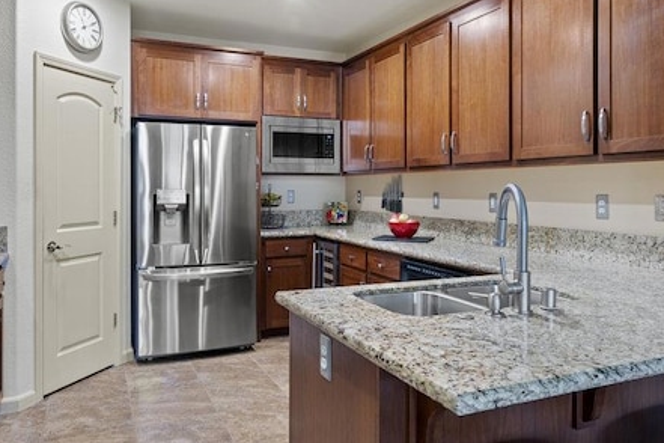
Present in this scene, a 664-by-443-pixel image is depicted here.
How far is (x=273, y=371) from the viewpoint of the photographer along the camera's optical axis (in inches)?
143

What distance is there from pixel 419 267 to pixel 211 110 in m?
2.11

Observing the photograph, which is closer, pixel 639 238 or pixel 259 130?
pixel 639 238

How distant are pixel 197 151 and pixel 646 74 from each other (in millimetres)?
2762

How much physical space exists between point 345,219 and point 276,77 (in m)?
1.42

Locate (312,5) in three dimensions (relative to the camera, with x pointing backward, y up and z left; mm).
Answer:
(-3740, 1581, 145)

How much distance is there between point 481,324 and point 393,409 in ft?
1.05

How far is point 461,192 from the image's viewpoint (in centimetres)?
371

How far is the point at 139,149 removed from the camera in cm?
358

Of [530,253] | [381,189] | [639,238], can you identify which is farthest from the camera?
[381,189]

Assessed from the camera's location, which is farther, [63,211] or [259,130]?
[259,130]

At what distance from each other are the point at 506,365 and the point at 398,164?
8.98ft

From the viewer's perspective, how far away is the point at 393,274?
325 cm

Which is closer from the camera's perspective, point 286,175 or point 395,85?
point 395,85

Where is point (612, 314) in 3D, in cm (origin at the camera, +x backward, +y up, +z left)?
(-155, -26, -79)

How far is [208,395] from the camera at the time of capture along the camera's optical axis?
10.5 feet

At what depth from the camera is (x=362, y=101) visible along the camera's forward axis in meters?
4.27

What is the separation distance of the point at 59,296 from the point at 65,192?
2.09 ft

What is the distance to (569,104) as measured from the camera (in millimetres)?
2408

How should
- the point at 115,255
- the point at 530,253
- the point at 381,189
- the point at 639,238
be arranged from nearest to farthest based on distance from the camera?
the point at 639,238 < the point at 530,253 < the point at 115,255 < the point at 381,189

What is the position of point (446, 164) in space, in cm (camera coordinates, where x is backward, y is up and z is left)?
(-326, 35, -70)

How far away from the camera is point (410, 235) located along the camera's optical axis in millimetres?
3680

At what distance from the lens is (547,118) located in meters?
2.53
